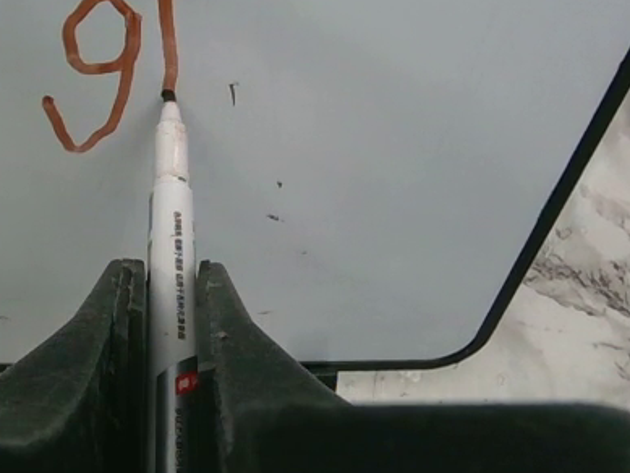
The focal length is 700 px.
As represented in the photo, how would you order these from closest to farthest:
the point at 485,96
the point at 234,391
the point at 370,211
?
the point at 234,391 < the point at 485,96 < the point at 370,211

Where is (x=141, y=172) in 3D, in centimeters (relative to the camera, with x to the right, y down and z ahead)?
(-4.9, -1.8, 19.4)

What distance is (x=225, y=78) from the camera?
0.581 feet

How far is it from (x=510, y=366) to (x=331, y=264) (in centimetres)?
12.9

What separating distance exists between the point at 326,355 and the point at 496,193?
91mm

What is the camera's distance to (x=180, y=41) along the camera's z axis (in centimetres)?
16.7

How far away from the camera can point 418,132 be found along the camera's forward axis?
0.657ft

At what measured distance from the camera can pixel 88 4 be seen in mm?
156

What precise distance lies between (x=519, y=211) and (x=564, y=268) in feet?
0.396

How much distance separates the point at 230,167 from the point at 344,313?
0.265ft

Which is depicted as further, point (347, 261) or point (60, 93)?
point (347, 261)

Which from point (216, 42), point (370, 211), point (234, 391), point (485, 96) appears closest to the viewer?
point (234, 391)

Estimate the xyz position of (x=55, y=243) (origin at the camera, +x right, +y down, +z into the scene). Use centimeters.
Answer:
(-8.0, 0.2, 20.8)

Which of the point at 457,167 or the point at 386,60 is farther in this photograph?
the point at 457,167

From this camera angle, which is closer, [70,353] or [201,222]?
[70,353]

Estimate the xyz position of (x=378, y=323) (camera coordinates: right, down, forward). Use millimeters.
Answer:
(22, 31, 262)

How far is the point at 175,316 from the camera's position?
4.23 inches

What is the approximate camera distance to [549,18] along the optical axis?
18.0 centimetres

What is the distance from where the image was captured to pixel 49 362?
8.8 cm

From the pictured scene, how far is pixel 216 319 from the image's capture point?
10.6 centimetres

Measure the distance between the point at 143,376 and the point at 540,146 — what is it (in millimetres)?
156

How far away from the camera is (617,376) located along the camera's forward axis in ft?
1.107

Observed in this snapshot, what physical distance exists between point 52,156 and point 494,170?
12.8 cm
